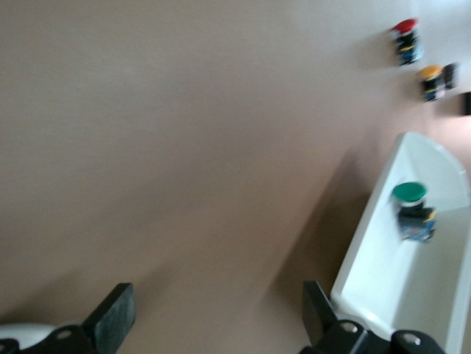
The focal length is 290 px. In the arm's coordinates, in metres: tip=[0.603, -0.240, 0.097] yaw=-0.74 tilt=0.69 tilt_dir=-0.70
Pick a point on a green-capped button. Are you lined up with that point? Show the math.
Green-capped button: pixel (409, 191)
Spot straight below the gripper: (148, 248)
Error right in the image ≈ 0.341 m
Error up in the image ≈ 0.028 m
Image right, in the arm's axes = (cos(yaw), sin(yaw)) = (cos(-0.74), sin(-0.74)) = (0.738, -0.674)
Image up, in the arm's axes = (-sin(yaw), cos(yaw)) = (0.674, 0.738)
Move = error right × image right + error up × image up = 0.341 × (0.738, -0.674) + 0.028 × (0.674, 0.738) = (0.271, -0.209) m
Target = tip + move = (0.603, -0.240) + (0.271, -0.209) = (0.874, -0.449) m
Distance to move = √(0.271² + (-0.209)²) = 0.342 m
Lined up (within 0.02 m)? 0.342 ≥ 0.02, so no
